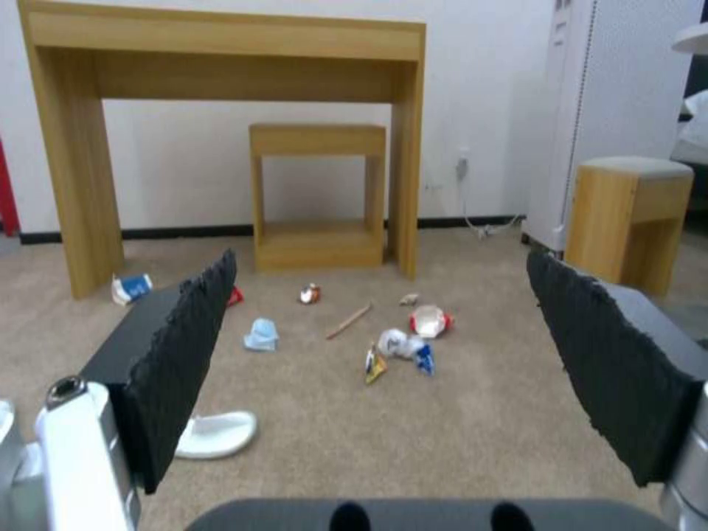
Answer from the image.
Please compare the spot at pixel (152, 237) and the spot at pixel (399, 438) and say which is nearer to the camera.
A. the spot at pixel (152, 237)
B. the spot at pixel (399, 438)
B
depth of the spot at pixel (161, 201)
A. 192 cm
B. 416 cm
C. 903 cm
A
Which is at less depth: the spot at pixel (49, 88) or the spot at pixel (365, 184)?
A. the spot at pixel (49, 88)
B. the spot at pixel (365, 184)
A
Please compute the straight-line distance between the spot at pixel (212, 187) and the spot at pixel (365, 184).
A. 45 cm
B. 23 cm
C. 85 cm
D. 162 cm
C
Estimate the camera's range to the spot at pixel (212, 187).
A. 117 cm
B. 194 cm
B
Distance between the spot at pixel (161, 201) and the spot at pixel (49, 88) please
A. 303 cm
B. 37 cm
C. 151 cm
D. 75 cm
D
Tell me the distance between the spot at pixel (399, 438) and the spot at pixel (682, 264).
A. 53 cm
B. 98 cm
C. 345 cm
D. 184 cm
D
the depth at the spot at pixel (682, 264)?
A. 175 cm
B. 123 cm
A
